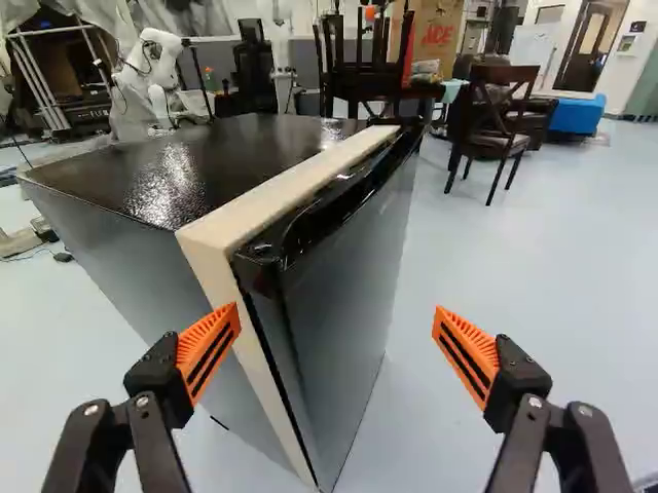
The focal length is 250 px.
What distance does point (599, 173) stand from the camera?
2499 millimetres

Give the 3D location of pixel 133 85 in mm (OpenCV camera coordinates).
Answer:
(-1501, -1238, 1737)

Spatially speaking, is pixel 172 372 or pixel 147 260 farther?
pixel 147 260

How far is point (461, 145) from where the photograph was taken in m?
1.986

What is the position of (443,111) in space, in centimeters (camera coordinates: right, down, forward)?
(172.2, -239.5, 404.7)

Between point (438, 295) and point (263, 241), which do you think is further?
point (438, 295)

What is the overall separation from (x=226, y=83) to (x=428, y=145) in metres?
2.562

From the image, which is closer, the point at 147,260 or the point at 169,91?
the point at 147,260

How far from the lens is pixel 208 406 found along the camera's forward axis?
652mm

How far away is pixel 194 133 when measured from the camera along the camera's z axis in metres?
0.452

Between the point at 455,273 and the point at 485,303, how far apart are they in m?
0.219

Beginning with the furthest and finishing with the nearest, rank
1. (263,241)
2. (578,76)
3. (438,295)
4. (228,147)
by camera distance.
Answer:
(578,76) > (438,295) > (228,147) > (263,241)

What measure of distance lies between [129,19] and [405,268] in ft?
12.225

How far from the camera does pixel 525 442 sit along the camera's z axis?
88mm

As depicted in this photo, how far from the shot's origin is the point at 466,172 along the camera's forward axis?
95.00 inches

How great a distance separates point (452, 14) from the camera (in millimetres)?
2072

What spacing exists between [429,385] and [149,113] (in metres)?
3.021

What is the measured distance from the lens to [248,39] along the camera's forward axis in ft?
6.619

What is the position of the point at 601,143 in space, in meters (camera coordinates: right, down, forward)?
(3.798, -1.633, 3.439)

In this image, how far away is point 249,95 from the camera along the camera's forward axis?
2.257m

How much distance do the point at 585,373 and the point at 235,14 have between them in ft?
14.634

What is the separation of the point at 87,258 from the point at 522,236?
2003 millimetres

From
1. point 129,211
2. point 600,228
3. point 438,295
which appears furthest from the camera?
point 600,228
